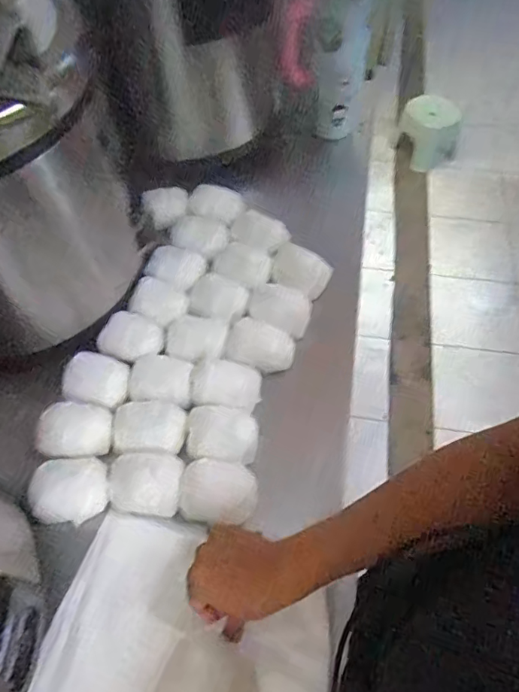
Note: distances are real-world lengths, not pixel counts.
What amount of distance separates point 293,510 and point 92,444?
0.869 ft

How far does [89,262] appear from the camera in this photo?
2.309 ft

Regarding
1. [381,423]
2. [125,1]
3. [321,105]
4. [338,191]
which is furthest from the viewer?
[381,423]

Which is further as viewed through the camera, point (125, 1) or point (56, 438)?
point (125, 1)

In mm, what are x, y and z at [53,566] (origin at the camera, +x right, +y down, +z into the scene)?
(-232, 248, 567)

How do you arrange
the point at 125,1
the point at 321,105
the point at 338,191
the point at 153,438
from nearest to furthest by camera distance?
the point at 153,438 < the point at 125,1 < the point at 321,105 < the point at 338,191

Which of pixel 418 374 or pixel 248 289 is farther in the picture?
pixel 418 374

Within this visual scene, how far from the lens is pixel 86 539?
0.58 metres

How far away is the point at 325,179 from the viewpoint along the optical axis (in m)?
1.06

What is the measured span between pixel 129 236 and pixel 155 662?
53.1cm

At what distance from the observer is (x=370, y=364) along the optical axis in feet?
5.05

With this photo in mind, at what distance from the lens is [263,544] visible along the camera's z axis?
48.8 cm

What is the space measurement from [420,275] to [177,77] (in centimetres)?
122.0

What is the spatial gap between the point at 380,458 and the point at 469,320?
588 millimetres

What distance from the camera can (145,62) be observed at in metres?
0.83

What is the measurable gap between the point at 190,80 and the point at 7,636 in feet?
2.67

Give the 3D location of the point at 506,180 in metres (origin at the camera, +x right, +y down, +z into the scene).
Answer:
(1.010, -0.678, 2.057)

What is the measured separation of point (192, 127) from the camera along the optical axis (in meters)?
0.95

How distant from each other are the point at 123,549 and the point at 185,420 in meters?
0.16

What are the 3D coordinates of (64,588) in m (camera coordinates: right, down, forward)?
(-0.218, 0.271, 0.562)

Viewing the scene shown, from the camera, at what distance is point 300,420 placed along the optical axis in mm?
670

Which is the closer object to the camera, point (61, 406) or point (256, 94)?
point (61, 406)

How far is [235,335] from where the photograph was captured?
2.299ft
